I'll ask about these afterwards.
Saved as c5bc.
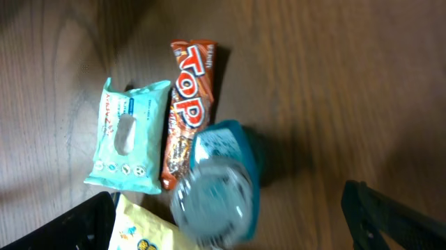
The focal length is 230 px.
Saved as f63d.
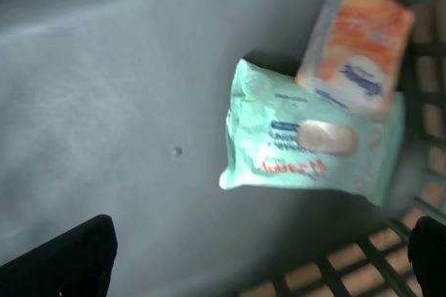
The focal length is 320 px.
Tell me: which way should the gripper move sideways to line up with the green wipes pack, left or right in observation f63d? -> right
